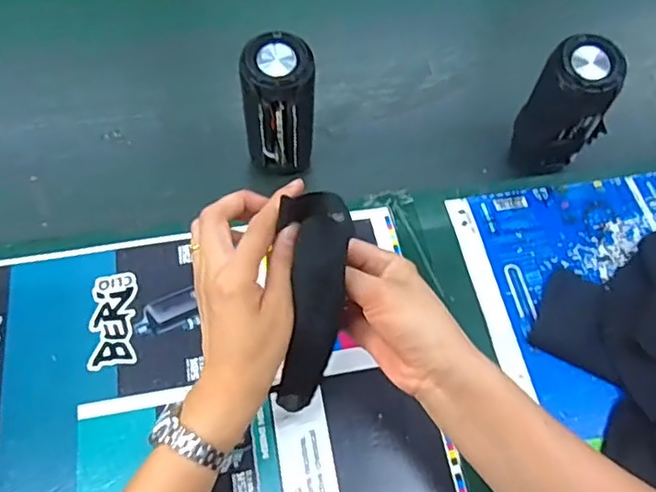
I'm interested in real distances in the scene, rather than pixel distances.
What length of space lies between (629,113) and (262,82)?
42.9 centimetres

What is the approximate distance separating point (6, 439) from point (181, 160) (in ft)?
0.969

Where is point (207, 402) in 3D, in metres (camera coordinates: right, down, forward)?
(-0.079, 0.103, 0.383)

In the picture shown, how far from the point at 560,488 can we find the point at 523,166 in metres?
0.350

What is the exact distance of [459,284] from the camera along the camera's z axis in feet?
1.746

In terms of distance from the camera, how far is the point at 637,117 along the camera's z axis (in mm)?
657

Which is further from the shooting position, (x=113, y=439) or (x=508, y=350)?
(x=508, y=350)

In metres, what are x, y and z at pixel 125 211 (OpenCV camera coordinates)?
(-0.195, -0.033, 0.565)

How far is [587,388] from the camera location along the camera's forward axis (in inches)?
19.17

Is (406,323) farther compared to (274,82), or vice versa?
(274,82)

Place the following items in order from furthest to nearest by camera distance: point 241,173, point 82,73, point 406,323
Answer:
point 82,73
point 241,173
point 406,323

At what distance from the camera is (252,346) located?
15.22 inches

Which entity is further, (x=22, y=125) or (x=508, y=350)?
(x=22, y=125)

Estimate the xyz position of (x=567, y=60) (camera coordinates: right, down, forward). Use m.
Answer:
(0.203, -0.157, 0.496)

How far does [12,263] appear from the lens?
0.526 meters

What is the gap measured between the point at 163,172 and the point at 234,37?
0.202 metres

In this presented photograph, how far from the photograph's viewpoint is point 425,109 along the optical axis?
648 mm

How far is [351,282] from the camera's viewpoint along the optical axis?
1.296 feet

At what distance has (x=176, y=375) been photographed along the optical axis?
487mm

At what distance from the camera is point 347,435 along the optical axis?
1.512 feet

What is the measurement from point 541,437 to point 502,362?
132mm

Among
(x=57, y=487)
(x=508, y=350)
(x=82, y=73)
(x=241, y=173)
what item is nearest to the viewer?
(x=57, y=487)

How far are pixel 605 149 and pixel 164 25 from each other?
51.9 cm
